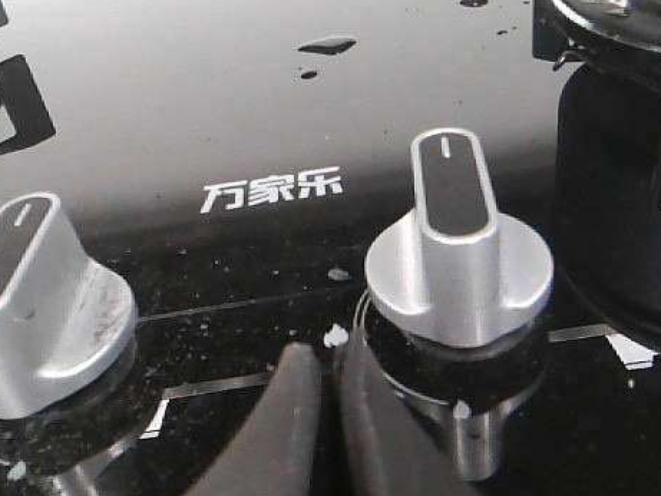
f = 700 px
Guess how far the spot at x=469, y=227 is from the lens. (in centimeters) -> 13.7 cm or so.
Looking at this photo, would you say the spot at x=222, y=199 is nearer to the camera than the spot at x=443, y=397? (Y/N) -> N.
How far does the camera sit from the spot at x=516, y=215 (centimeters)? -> About 20.0 cm from the camera.
